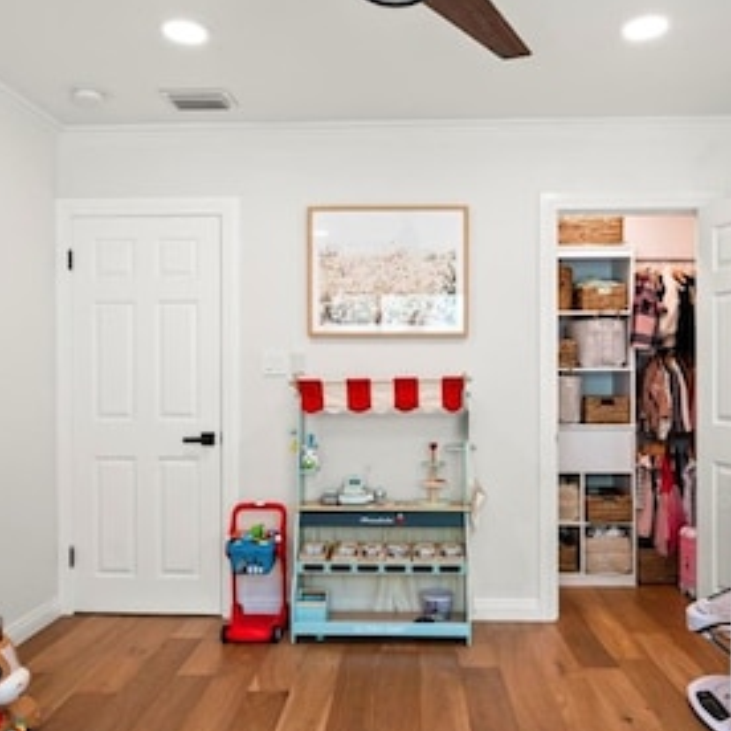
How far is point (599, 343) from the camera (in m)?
3.943
